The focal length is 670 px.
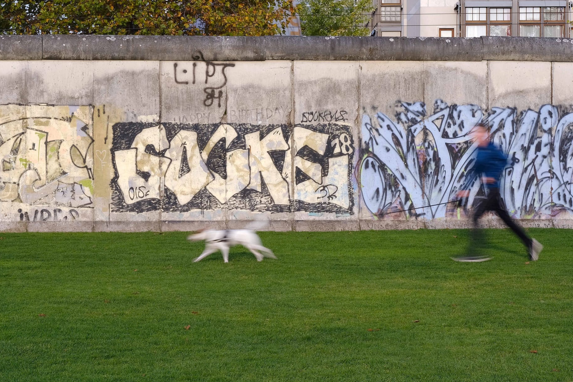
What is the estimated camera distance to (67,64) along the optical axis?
1250cm

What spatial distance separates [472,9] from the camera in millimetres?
41409

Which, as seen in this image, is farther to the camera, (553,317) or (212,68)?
(212,68)

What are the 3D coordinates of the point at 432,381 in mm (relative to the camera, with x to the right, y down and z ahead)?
(984, 1283, 4524)

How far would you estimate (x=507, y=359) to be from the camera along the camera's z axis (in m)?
4.95

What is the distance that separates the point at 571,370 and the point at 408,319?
1.71 meters

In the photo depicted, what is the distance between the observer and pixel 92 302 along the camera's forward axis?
22.5ft

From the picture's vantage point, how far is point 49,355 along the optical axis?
5069 mm

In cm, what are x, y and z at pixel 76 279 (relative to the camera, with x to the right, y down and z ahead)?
(-251, 107, 804)

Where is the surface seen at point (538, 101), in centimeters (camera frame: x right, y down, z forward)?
(482, -172, 1283)

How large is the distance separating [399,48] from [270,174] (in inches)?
135

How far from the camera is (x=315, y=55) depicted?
12641 mm

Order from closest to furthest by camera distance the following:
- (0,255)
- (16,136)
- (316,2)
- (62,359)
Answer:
(62,359) < (0,255) < (16,136) < (316,2)

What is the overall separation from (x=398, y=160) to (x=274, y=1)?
1397 centimetres

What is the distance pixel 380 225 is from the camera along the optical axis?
12.7m

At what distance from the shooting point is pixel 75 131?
12.6 meters

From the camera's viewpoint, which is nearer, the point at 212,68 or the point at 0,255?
the point at 0,255

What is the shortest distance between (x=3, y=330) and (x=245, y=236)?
151 inches

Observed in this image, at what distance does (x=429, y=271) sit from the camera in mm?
8567

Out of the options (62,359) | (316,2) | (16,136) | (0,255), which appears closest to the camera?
(62,359)

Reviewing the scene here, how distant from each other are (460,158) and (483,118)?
0.88 meters

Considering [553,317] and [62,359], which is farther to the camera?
[553,317]

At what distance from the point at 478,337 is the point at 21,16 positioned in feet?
65.8
